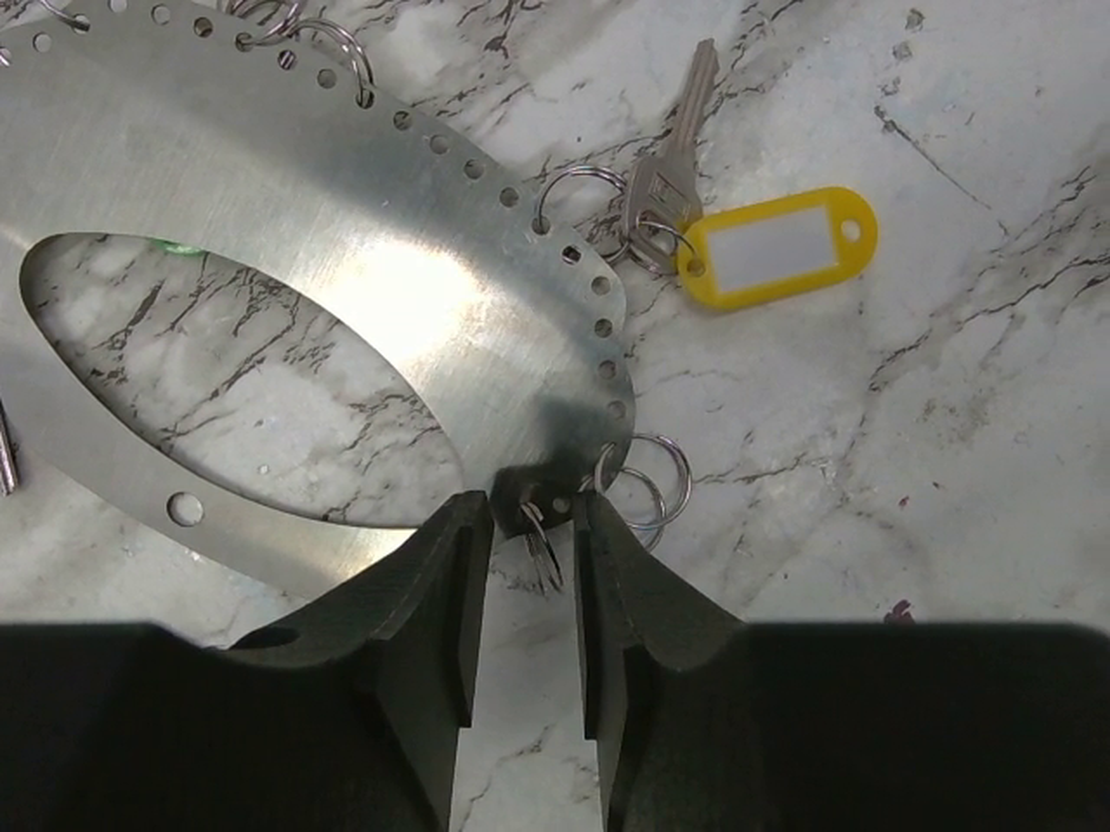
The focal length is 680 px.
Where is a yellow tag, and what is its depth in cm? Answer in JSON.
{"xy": [807, 241], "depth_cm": 15.9}
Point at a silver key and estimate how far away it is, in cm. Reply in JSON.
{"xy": [661, 198], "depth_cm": 15.8}
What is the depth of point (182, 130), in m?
0.155
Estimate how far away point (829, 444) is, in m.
0.165
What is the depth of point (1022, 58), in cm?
15.7
